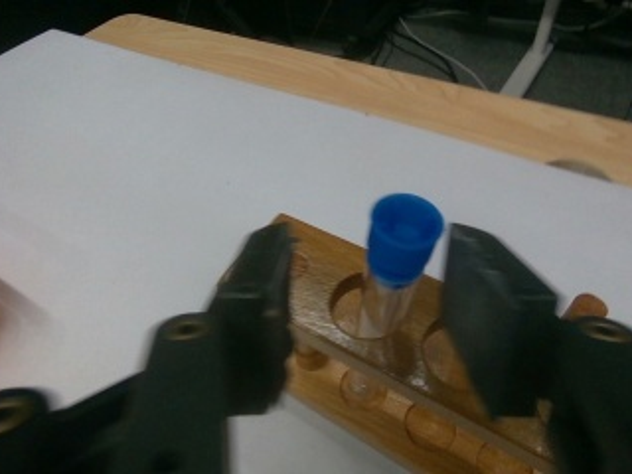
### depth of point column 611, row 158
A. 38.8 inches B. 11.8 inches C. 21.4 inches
B. 11.8 inches

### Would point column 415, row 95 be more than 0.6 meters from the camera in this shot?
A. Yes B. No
B. No

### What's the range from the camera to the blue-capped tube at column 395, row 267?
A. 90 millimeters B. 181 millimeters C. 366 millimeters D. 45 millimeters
A. 90 millimeters

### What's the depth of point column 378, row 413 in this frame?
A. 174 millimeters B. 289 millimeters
A. 174 millimeters

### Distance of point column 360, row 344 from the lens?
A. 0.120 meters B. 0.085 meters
A. 0.120 meters

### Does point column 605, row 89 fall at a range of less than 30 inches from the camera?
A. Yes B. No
B. No

